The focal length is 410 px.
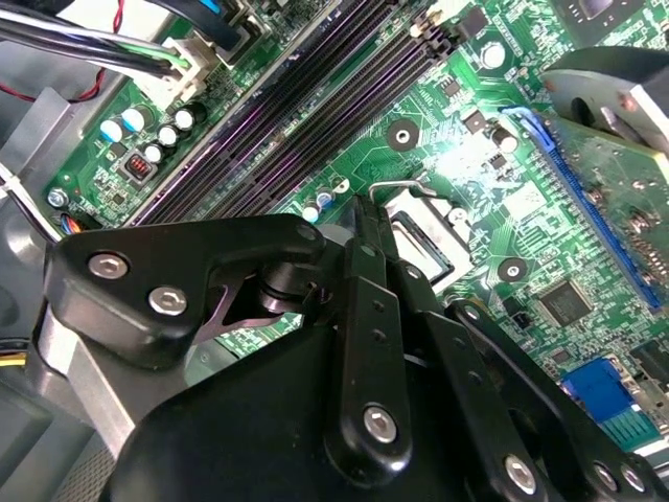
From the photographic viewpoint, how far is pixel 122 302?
0.225 feet

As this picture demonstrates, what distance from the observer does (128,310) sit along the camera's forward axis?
68 millimetres

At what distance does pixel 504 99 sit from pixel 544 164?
30mm

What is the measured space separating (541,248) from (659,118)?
9.6 cm

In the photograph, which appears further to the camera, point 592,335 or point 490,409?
point 592,335

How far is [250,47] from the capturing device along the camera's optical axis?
0.426ft

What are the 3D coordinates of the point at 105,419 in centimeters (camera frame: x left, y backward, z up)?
(3.8, -6.9, -2.9)

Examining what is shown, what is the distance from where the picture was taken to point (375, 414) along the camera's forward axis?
2.58 inches

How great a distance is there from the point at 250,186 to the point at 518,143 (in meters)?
0.102

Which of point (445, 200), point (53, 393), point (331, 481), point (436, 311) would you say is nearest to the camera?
point (331, 481)

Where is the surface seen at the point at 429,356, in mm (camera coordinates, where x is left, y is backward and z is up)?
(-21, -92, -24)

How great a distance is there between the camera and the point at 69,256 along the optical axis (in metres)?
0.071

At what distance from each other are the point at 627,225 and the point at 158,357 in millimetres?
134

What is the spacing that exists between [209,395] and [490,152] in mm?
132

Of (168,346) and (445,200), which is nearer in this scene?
(168,346)

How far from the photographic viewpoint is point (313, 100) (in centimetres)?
14.6

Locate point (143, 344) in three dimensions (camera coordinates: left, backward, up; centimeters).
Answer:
(3.2, -6.9, -1.6)

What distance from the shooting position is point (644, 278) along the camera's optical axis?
5.69 inches

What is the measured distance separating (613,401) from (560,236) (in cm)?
7.7

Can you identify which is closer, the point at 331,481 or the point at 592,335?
the point at 331,481

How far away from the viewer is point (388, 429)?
2.53 inches

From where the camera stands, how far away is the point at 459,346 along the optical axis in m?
0.095

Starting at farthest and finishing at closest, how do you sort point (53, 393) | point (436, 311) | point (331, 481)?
point (436, 311)
point (53, 393)
point (331, 481)
